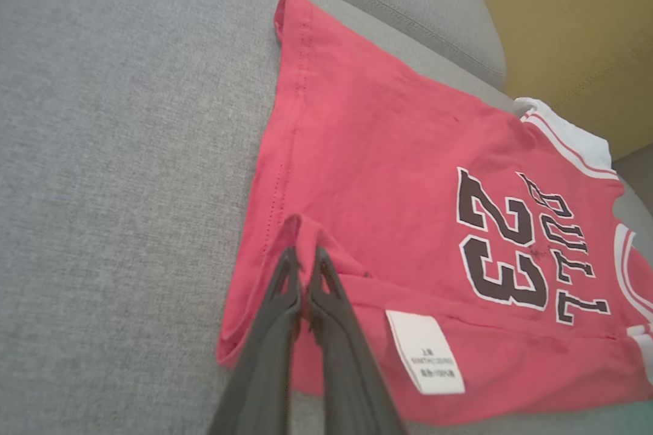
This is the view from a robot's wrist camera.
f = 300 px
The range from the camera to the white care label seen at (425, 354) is 11 centimeters.
